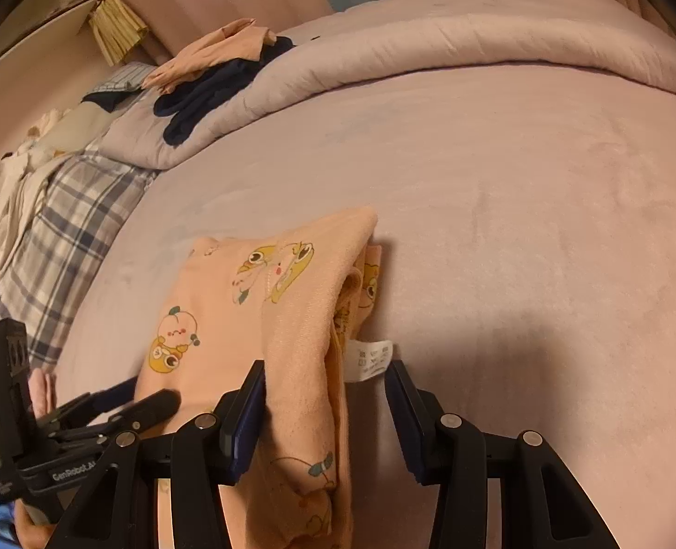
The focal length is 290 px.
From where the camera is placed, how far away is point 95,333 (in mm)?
297

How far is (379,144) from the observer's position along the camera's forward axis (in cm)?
22.8

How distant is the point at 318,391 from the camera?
0.086 meters

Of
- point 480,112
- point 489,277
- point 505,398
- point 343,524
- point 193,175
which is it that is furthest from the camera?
point 193,175

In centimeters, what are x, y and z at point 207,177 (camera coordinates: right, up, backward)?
(-18.6, 13.9, -36.2)

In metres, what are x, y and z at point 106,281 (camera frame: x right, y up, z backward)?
(-0.393, -0.007, -0.368)

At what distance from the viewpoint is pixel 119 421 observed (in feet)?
0.312

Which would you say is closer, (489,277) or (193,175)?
(489,277)

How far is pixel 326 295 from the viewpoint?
0.103 metres

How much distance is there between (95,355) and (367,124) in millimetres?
435

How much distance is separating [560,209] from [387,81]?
28.7cm

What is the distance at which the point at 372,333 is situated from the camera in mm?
135

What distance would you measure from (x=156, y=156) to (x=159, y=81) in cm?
17.9

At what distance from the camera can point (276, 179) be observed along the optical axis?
0.265 metres

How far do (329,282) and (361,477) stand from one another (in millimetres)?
83

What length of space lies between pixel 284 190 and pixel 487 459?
24.1cm

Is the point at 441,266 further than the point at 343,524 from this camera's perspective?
Yes

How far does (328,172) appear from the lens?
0.761ft

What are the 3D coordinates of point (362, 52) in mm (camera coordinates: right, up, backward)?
(33, 301, -299)

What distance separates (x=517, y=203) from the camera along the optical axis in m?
0.140

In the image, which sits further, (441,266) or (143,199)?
(143,199)

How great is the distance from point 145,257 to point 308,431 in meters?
0.350

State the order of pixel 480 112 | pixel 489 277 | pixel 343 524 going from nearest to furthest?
1. pixel 343 524
2. pixel 489 277
3. pixel 480 112
